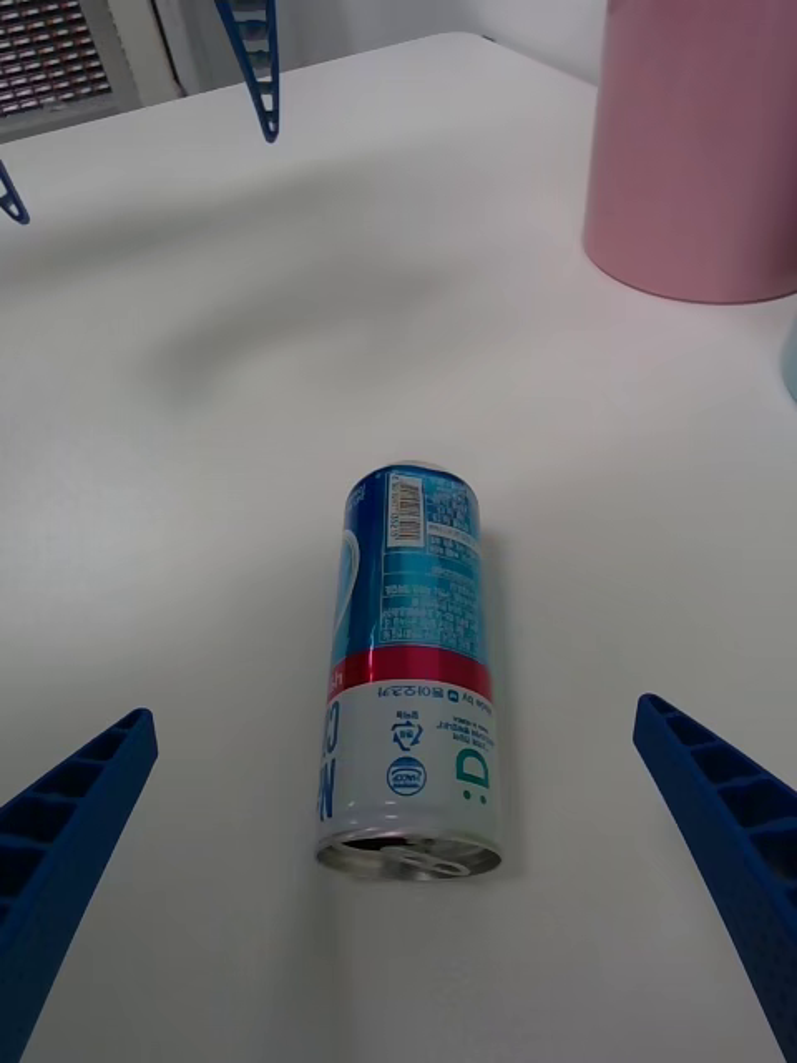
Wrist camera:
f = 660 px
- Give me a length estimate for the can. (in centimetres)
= 13.6
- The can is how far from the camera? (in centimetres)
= 17.4
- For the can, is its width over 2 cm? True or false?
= True
